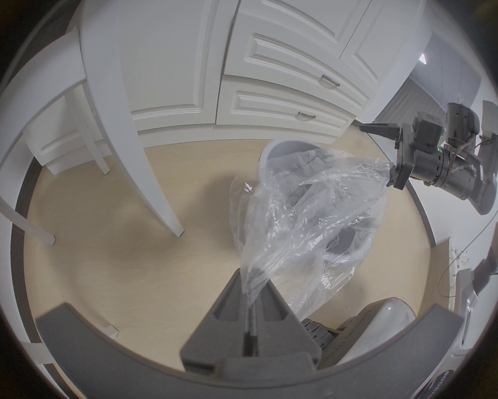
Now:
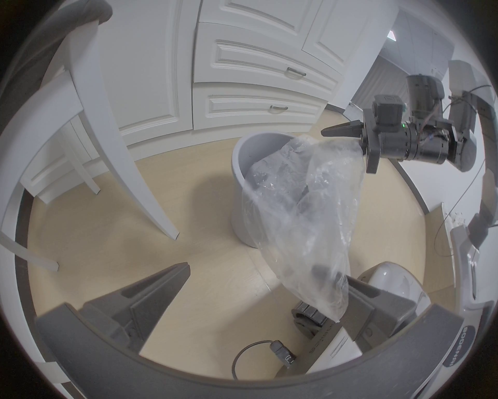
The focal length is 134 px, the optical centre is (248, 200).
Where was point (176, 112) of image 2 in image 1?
[200, 103]
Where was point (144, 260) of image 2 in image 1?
[142, 253]
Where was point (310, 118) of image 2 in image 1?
[335, 131]
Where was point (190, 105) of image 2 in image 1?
[216, 98]
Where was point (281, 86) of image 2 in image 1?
[312, 93]
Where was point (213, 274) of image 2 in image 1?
[213, 280]
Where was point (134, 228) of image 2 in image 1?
[138, 217]
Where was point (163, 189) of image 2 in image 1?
[174, 181]
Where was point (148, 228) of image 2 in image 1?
[152, 220]
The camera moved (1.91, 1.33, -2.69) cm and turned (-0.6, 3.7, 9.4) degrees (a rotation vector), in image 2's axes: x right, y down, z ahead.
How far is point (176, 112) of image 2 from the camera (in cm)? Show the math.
Match in image 1: (200, 103)
Lens distortion: too large to triangulate
Depth ≈ 36.9 cm
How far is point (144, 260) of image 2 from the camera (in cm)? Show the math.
Match in image 1: (142, 253)
Lens distortion: too large to triangulate
Depth ≈ 28.1 cm
